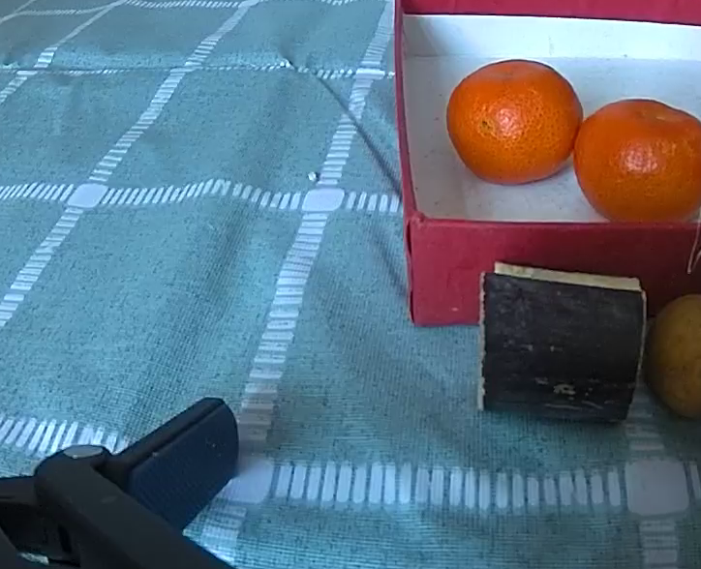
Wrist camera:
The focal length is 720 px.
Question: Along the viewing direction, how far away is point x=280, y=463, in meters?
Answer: approx. 0.156 m

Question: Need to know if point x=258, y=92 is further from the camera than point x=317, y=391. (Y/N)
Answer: Y

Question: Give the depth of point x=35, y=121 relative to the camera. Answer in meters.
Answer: approx. 0.296 m

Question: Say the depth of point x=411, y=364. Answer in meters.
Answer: approx. 0.176 m

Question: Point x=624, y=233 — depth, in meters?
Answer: approx. 0.158 m

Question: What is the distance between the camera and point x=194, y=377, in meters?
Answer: approx. 0.177 m

